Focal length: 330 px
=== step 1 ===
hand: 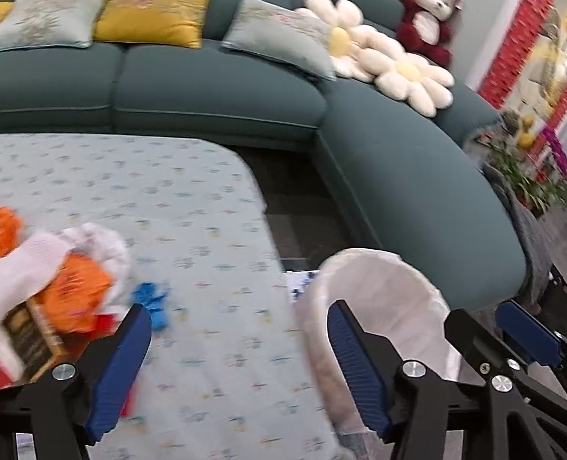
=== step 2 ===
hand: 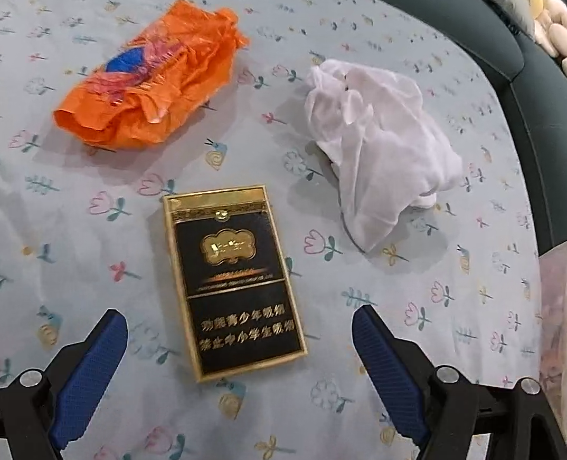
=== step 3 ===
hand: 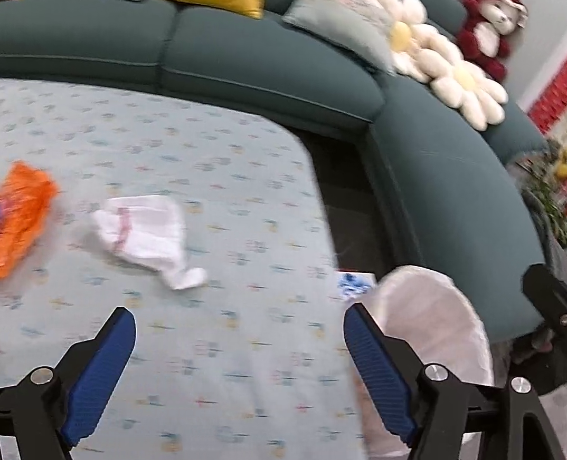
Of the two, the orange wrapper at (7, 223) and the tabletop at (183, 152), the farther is the tabletop.
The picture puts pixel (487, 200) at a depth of 82.7 centimetres.
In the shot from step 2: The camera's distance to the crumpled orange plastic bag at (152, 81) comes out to 16.6 centimetres.
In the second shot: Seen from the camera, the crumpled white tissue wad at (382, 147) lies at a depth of 18.1 centimetres.
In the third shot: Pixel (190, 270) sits 31.4 centimetres from the camera.
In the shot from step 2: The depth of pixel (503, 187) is 27.3 centimetres.
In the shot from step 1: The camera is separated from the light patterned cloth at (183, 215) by 44.0 centimetres.
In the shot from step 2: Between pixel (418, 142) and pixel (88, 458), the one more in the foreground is pixel (88, 458).
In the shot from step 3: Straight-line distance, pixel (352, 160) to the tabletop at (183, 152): 107.3 centimetres.
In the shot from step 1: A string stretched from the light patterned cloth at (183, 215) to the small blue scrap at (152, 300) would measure 15.1 centimetres.
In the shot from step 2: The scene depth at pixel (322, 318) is 17.1 centimetres.
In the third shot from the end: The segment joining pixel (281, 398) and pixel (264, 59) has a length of 110.5 centimetres.
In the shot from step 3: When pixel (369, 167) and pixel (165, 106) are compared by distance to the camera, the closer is pixel (165, 106).
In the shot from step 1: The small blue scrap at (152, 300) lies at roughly 32.3 centimetres from the camera.
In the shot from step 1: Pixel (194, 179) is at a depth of 50.0 centimetres.
